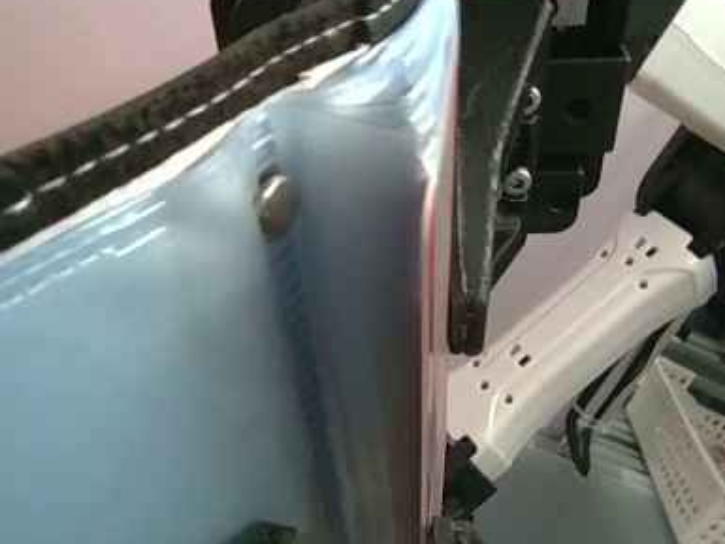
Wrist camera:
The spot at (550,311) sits 47.1 cm from the camera.
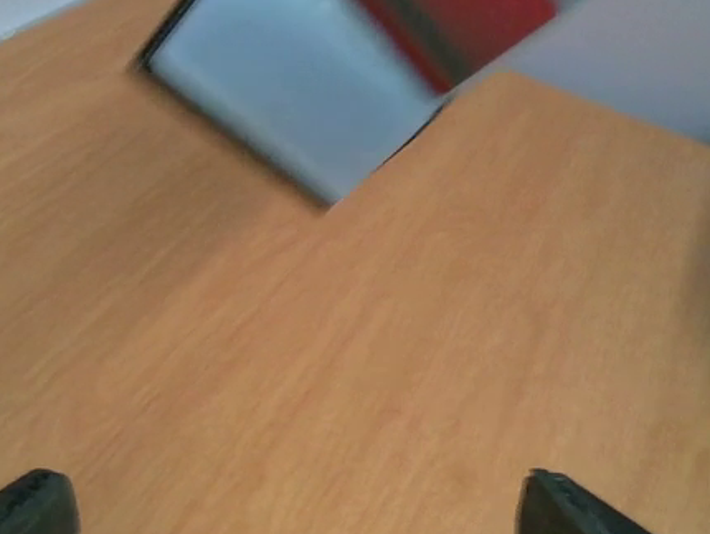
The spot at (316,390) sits 39.2 cm from the camera.
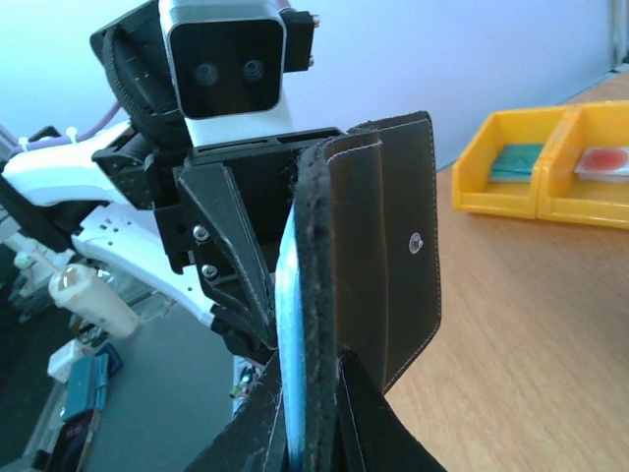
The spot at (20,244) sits 119.5 cm from the camera.
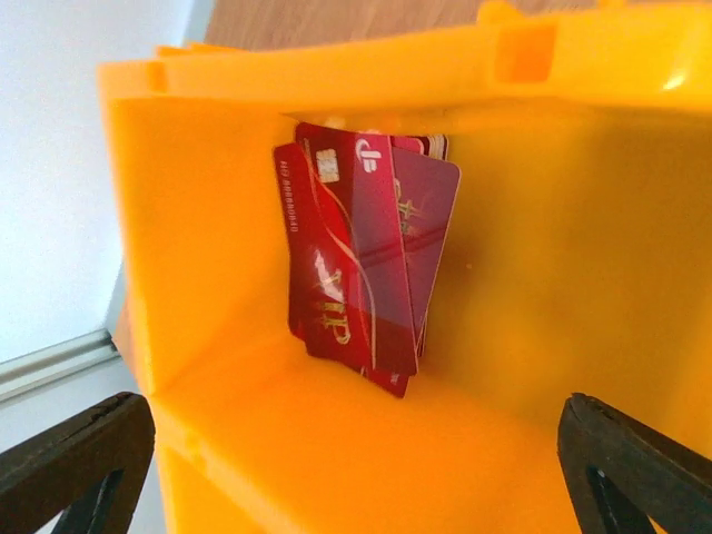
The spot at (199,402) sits 15.1 cm from the camera.
